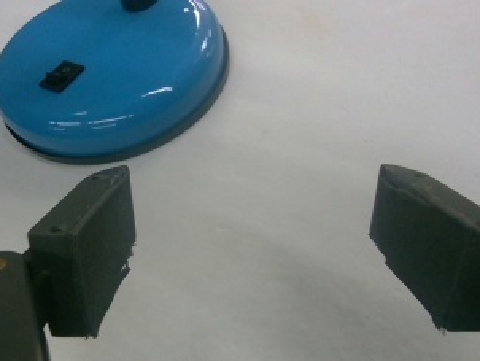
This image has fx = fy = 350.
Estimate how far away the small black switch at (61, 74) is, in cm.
18.9
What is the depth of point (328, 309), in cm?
13.1
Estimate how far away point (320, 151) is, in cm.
17.0
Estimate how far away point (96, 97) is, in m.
0.175
